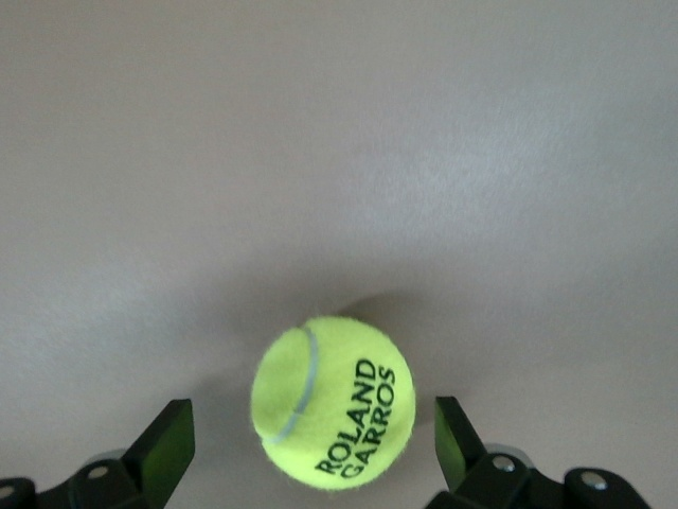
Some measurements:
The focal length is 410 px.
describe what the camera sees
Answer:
A yellow-green tennis ball with black Roland Garros lettering sits on a plain grey surface between two black gripper fingers.
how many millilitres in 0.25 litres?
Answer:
250 ml
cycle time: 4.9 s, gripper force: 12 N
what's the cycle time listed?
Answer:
4.9 s
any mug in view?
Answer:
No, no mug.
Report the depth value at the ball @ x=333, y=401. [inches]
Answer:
I'd estimate 6 inches.
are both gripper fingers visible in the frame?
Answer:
Yes, one shows at the lower left and one at the lower right.
